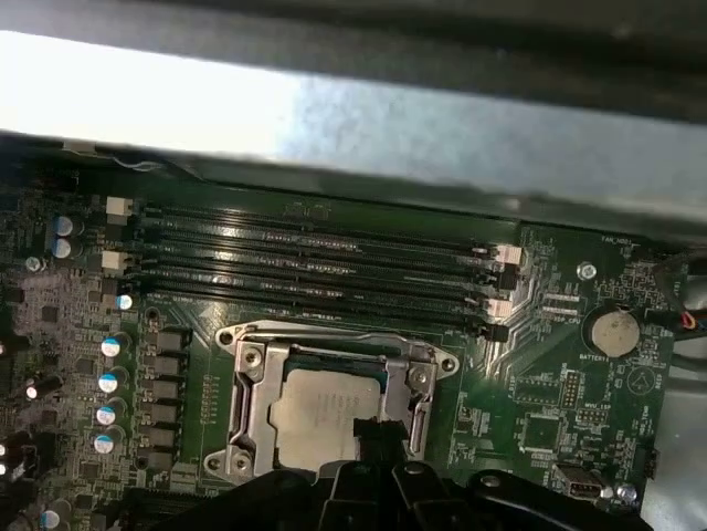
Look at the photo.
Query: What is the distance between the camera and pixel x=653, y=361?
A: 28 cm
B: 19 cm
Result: B
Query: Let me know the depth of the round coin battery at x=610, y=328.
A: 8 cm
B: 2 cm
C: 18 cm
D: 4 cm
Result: C
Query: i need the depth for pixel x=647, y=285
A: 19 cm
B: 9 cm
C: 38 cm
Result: A
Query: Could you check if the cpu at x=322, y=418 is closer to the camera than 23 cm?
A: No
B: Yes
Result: B
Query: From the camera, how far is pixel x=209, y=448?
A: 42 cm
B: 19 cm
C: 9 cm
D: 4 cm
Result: B
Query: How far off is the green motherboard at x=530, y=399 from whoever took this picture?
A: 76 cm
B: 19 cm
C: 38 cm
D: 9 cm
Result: B
